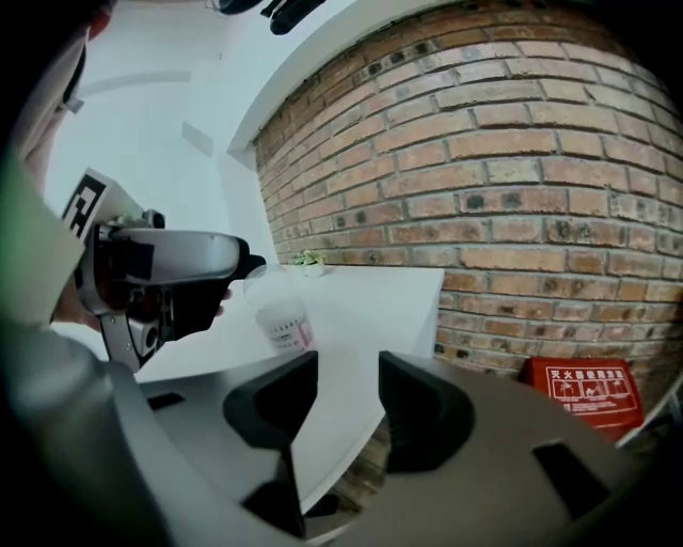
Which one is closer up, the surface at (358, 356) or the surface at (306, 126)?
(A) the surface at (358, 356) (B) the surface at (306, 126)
A
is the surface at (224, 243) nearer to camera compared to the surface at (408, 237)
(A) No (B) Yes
B
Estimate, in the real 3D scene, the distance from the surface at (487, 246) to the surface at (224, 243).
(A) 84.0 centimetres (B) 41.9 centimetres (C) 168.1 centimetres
B
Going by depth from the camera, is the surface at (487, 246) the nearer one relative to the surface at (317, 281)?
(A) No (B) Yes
B
